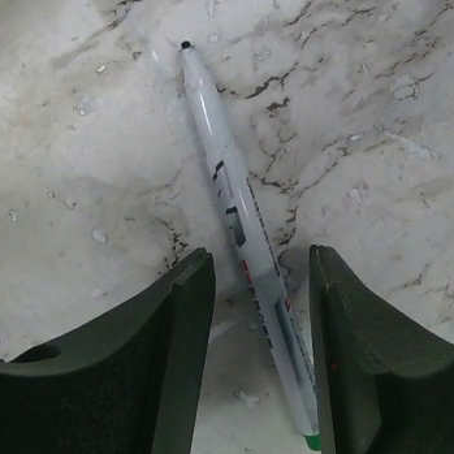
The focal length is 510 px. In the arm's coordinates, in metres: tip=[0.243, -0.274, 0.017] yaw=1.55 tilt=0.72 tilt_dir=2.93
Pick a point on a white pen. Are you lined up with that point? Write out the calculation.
White pen: at (225, 164)
Going straight down, the gripper lands at: (259, 257)
Gap right in the picture ≈ -0.010 m
Gap up in the picture ≈ 0.028 m
Picture right, in the arm's axes = (cos(yaw), sin(yaw)) = (cos(1.55), sin(1.55)) = (0.021, 1.000)
Picture up, in the arm's axes = (-sin(yaw), cos(yaw)) = (-1.000, 0.021)
Move = gap right × picture right + gap up × picture up = -0.010 × (0.021, 1.000) + 0.028 × (-1.000, 0.021) = (-0.028, -0.009) m
New position = tip + move = (0.243, -0.274) + (-0.028, -0.009) = (0.215, -0.283) m
Length of the move = √((-0.028)² + (-0.009)²) = 0.029 m
Lined up (within 0.02 m)? 0.029 ≥ 0.02, so no
